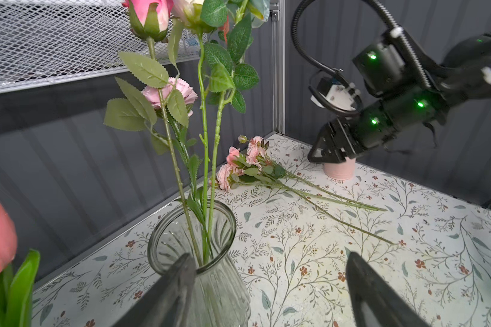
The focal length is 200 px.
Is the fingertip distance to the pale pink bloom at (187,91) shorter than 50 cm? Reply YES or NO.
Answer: YES.
